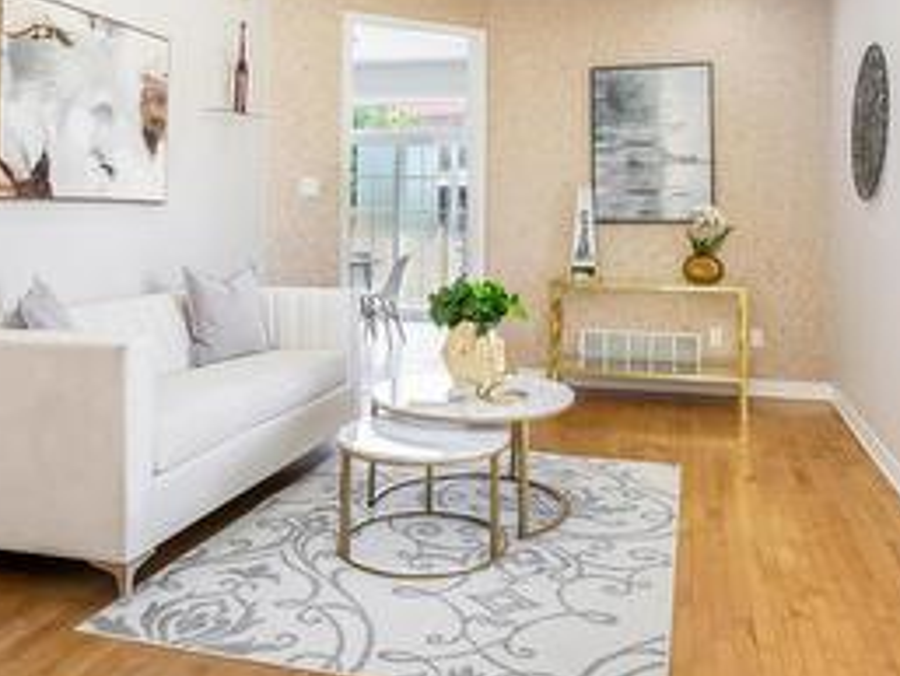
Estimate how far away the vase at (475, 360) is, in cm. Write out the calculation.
Endpoints: (473, 323), (473, 397)
True size ≈ 27.0 cm
Size in pixels = 397 - 323 = 74 px
Focal length ≈ 860 px
Distance = focal length * true size / size in pixels = 860 * 27.0 / 74 = 313.8 cm
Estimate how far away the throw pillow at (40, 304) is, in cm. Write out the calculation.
Endpoints: (7, 319), (73, 319)
True size ≈ 22.0 cm
Size in pixels = 73 - 7 = 66 px
Distance = focal length * true size / size in pixels = 860 * 22.0 / 66 = 286.7 cm
